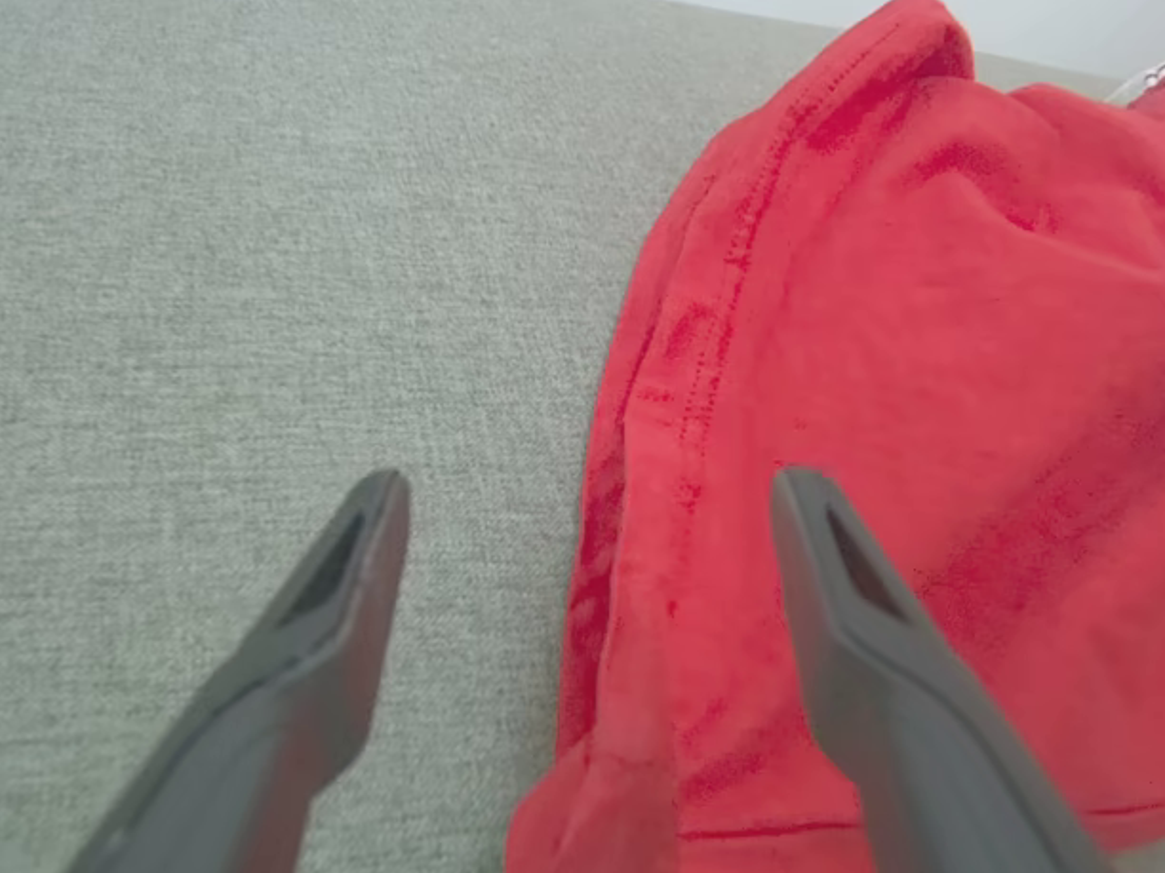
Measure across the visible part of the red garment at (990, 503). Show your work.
Physical size ≈ 19.0 cm
Endpoints: (784, 90), (1157, 835)
Size in the image = sqrt((1157 - 784)^2 + (835 - 90)^2) = 833 px
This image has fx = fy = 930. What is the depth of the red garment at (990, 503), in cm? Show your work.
Depth = focal length * physical size / size in the image = 930 * 19.0 / 833 = 21.2 cm
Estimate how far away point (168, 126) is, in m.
0.230
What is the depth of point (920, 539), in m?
0.180
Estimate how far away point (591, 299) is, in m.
0.222
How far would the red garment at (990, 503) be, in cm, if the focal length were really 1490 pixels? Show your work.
Depth = focal length * physical size / size in the image = 1490 * 19.0 / 833 = 34.0 cm
